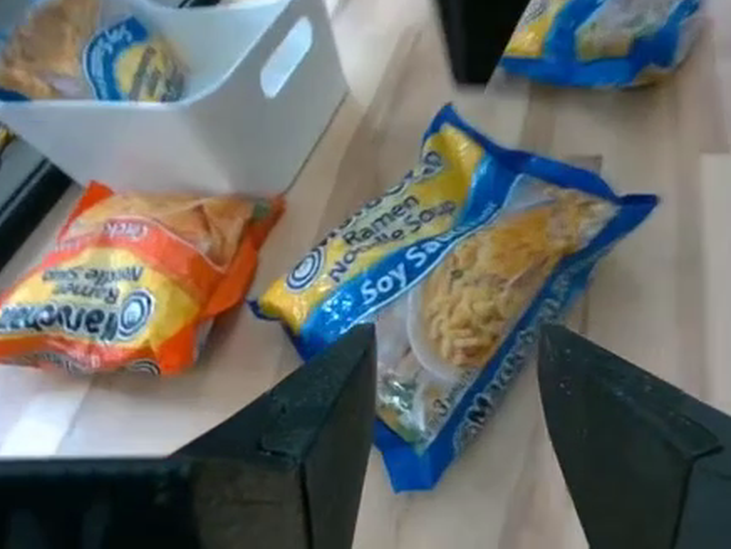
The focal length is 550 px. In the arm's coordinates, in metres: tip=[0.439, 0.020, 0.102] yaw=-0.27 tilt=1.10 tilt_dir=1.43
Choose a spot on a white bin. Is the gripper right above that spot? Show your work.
White bin: pixel (227, 140)
Spot straight below the gripper: (514, 508)
Error right in the image ≈ -0.115 m
Error up in the image ≈ 0.165 m
Image right, in the arm's axes = (cos(yaw), sin(yaw)) = (cos(-0.27), sin(-0.27)) = (0.964, -0.267)
Image up, in the arm's axes = (-sin(yaw), cos(yaw)) = (0.267, 0.964)
Move = error right * image right + error up * image up = -0.115 * (0.964, -0.267) + 0.165 * (0.267, 0.964) = (-0.067, 0.190) m
Goal = tip + move = (0.439, 0.020) + (-0.067, 0.190) = (0.372, 0.210) m
Length of the move = sqrt((-0.067)^2 + 0.190^2) = 0.201 m
Lined up (within 0.02 m)? 0.201 >= 0.02, so no
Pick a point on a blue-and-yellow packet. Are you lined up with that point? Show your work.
Blue-and-yellow packet: pixel (455, 264)
Spot straight below the gripper: (514, 508)
Error right in the image ≈ -0.008 m
Error up in the image ≈ 0.075 m
Image right, in the arm's axes = (cos(yaw), sin(yaw)) = (cos(-0.27), sin(-0.27)) = (0.964, -0.267)
Image up, in the arm's axes = (-sin(yaw), cos(yaw)) = (0.267, 0.964)
Move = error right * image right + error up * image up = -0.008 * (0.964, -0.267) + 0.075 * (0.267, 0.964) = (0.012, 0.074) m
Goal = tip + move = (0.439, 0.020) + (0.012, 0.074) = (0.451, 0.094) m
Length of the move = sqrt(0.012^2 + 0.074^2) = 0.075 m
Lined up (within 0.02 m)? 0.075 >= 0.02, so no
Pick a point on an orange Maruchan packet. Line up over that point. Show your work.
Orange Maruchan packet: pixel (145, 269)
Spot straight below the gripper: (514, 508)
Error right in the image ≈ -0.152 m
Error up in the image ≈ 0.102 m
Image right, in the arm's axes = (cos(yaw), sin(yaw)) = (cos(-0.27), sin(-0.27)) = (0.964, -0.267)
Image up, in the arm's axes = (-sin(yaw), cos(yaw)) = (0.267, 0.964)
Move = error right * image right + error up * image up = -0.152 * (0.964, -0.267) + 0.102 * (0.267, 0.964) = (-0.119, 0.139) m
Goal = tip + move = (0.439, 0.020) + (-0.119, 0.139) = (0.320, 0.159) m
Length of the move = sqrt((-0.119)^2 + 0.139^2) = 0.183 m
Already lined up (within 0.02 m)? 0.183 >= 0.02, so no
